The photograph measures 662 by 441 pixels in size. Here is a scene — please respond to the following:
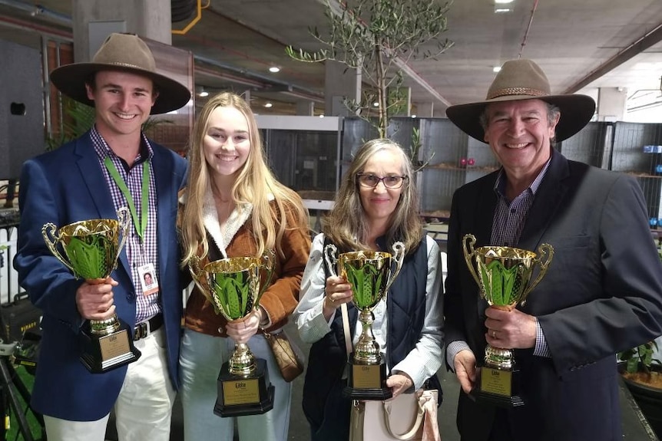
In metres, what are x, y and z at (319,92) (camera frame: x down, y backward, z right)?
(-4.92, -19.44, -0.43)

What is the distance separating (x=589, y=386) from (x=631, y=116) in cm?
2418

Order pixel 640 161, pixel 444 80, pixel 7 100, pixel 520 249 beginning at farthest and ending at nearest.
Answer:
pixel 444 80 → pixel 640 161 → pixel 7 100 → pixel 520 249

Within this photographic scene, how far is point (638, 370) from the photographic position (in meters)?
3.03

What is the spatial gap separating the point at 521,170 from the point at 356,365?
0.72m

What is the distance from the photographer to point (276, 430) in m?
1.69

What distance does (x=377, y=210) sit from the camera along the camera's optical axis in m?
1.60

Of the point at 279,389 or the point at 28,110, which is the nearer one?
the point at 279,389

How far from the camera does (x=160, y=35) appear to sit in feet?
13.2

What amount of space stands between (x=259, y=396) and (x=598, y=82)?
14.6 metres

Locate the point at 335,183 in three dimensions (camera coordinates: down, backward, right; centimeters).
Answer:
(-48, -657, 5)

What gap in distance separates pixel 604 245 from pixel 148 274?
132 centimetres

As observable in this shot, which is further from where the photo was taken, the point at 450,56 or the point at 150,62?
the point at 450,56

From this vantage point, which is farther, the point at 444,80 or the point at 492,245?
the point at 444,80

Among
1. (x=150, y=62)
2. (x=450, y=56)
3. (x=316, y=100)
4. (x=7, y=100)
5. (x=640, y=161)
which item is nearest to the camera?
(x=150, y=62)

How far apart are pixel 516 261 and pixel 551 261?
0.12 metres

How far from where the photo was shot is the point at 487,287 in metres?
1.35

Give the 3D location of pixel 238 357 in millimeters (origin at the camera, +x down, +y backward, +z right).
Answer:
(403, -1494, -273)

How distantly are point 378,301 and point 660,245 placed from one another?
9.51 ft

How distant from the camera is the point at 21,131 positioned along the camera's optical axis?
2.29 meters

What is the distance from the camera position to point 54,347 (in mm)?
1530

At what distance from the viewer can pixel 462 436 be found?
158 centimetres

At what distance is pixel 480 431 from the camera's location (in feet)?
4.86
